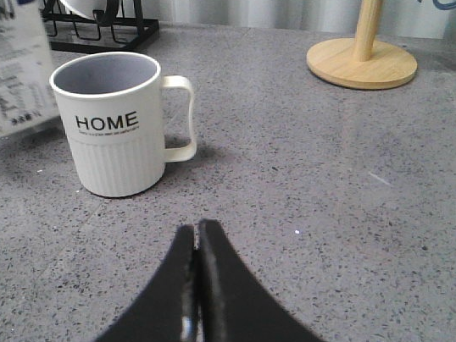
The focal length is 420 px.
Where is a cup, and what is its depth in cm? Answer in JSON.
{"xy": [114, 128], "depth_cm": 30.1}
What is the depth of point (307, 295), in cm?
25.7
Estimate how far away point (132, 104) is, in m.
0.296
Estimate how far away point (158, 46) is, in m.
0.630
